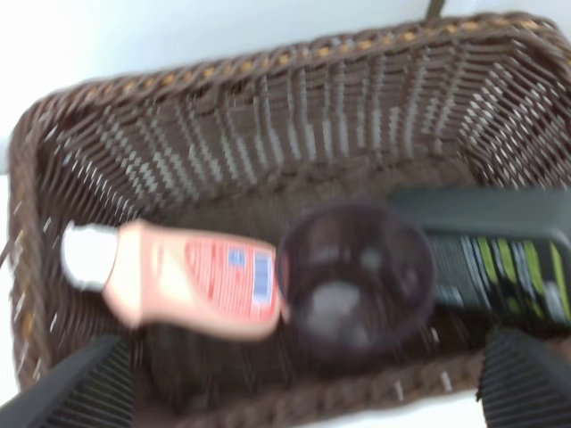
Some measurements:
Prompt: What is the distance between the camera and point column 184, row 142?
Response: Around 12.4 inches

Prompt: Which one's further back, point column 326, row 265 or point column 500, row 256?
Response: Point column 326, row 265

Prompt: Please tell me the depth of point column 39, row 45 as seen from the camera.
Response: Around 12.2 inches

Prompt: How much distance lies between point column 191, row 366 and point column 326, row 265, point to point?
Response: Around 3.9 inches

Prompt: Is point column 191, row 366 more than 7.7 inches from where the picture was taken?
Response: Yep

